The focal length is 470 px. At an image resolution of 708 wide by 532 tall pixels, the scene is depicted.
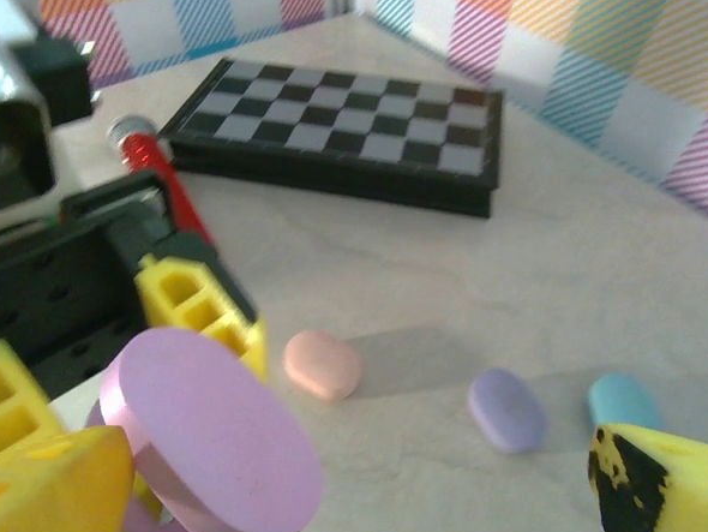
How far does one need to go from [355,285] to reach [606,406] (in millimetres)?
216

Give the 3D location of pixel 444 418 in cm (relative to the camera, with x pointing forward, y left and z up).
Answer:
(34.4, -6.6, -11.2)

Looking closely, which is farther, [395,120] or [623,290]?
[395,120]

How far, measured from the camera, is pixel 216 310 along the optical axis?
0.491 ft

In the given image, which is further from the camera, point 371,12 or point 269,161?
point 371,12

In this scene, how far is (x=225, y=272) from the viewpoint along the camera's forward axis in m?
0.154

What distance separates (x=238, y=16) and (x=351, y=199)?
45.7cm

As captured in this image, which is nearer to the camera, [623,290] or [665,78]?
[623,290]

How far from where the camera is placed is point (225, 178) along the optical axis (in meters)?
0.518

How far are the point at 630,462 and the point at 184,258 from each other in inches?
5.11

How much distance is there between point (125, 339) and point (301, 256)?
10.65 inches

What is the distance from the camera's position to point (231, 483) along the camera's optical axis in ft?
0.316

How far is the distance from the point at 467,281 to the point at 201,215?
27.2 cm

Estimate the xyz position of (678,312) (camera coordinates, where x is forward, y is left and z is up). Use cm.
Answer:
(40.5, -28.2, -4.1)

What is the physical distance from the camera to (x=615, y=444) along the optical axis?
0.276 feet

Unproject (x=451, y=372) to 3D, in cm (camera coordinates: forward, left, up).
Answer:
(36.7, -7.6, -8.3)

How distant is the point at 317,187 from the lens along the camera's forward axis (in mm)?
499

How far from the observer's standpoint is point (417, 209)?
488 mm

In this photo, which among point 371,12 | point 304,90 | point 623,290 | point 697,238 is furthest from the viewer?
point 371,12

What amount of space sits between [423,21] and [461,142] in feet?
1.077

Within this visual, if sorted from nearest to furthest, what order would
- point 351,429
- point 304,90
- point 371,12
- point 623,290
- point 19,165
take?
1. point 19,165
2. point 351,429
3. point 623,290
4. point 304,90
5. point 371,12

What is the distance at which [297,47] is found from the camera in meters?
0.720

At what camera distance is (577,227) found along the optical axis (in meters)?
0.472
